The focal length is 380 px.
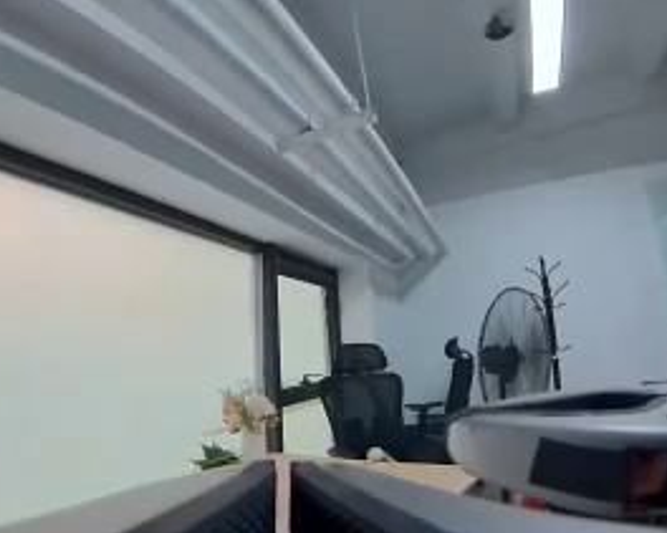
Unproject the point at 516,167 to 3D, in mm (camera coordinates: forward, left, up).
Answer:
(3728, -1882, 1003)

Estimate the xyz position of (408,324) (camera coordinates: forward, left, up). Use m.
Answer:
(3.779, -0.748, -0.577)

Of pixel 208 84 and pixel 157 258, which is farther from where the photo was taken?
pixel 157 258

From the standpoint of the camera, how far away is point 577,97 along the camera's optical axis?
3.574 meters

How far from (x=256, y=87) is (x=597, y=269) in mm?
3381

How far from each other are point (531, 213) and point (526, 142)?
2.571 ft

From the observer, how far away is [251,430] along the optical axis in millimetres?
1042

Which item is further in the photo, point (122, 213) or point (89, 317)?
point (122, 213)

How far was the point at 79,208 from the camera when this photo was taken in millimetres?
1215

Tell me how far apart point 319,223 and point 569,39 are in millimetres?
2791

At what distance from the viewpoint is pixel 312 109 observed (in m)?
1.414

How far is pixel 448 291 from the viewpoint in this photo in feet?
12.179

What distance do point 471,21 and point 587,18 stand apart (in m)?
1.060

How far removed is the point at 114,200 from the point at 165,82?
0.502 meters

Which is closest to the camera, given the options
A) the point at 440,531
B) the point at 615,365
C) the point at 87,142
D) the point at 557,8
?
the point at 440,531

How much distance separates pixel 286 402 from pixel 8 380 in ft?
5.253

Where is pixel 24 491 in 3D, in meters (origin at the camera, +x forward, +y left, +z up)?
(0.831, 0.928, -0.697)

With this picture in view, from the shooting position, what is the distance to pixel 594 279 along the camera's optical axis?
125.17 inches

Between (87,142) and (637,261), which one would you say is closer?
(87,142)

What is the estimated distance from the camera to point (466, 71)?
3.161m

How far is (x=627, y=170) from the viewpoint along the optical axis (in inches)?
127.97

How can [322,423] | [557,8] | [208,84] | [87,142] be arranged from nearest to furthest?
[87,142]
[208,84]
[557,8]
[322,423]

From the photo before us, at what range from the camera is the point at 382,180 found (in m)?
2.106
